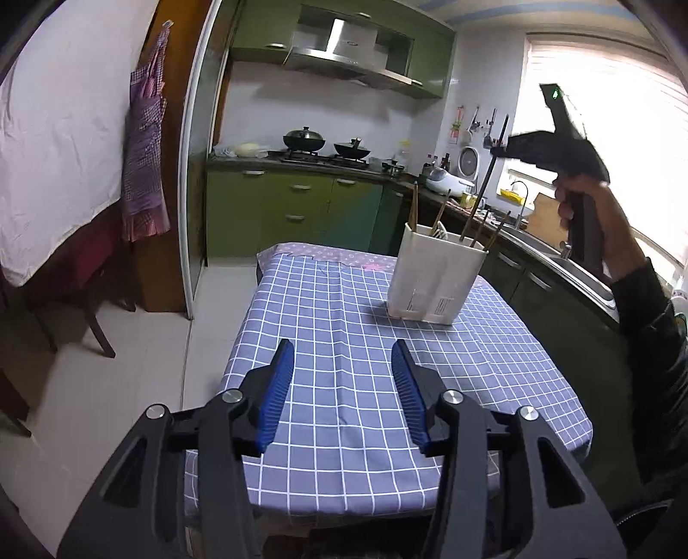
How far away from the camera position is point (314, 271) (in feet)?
1.812

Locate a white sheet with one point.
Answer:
(56, 142)

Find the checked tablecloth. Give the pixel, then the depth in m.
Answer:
[344, 344], 0.378 m

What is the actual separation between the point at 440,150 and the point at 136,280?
242.0cm

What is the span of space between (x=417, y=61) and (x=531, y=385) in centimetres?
232.6

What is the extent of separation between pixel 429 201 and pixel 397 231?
384 mm

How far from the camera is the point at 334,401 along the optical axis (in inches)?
11.31

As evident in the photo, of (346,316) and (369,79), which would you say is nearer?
(346,316)

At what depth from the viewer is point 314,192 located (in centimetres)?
176.8

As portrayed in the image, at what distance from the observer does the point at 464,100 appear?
5.411ft

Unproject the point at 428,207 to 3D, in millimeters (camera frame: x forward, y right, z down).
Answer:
(1442, 507, -430)

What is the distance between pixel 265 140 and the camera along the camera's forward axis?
190.9cm

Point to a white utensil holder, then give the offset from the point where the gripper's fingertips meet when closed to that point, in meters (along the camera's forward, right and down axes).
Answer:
(434, 275), offset (0.283, 0.153, -0.044)

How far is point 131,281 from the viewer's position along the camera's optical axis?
1.145m

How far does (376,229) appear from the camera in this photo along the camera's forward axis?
2.038 metres

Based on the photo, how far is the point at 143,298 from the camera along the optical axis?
120.1 centimetres

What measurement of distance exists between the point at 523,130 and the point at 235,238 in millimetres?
2168

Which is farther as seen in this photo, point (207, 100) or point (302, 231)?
point (302, 231)

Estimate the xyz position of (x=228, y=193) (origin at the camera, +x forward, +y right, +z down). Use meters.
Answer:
(1.572, -0.750, -0.586)

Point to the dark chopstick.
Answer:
[488,176]

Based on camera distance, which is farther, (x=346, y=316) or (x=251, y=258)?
(x=251, y=258)
